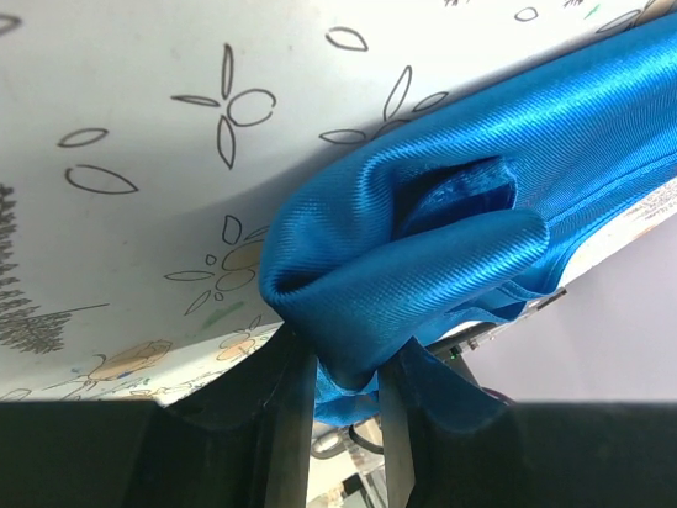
Prompt: how far the spot at pixel (x=572, y=126) from the spot at pixel (x=638, y=89)
[A] 1.1 inches
[B] 0.6 inches
[C] 1.9 inches
[D] 3.4 inches
Response: B

Prompt: Figure out whether the spot at pixel (x=594, y=392) or the spot at pixel (x=507, y=26) is nearer the camera.
[A] the spot at pixel (x=507, y=26)
[B] the spot at pixel (x=594, y=392)
Response: A

Prompt: If I'm looking through this camera, how far away is the spot at pixel (x=572, y=126)?
[A] 6.5 inches
[B] 3.6 inches
[C] 11.7 inches
[D] 20.8 inches
Response: B

Prompt: Let me check the distance from the spot at pixel (x=630, y=122) to the spot at pixel (x=126, y=262).
[A] 7.2 inches
[B] 4.2 inches
Response: B

Prompt: From this vantage point, how far off is the spot at pixel (x=630, y=122)?
[A] 7.1 inches
[B] 4.1 inches
Response: B

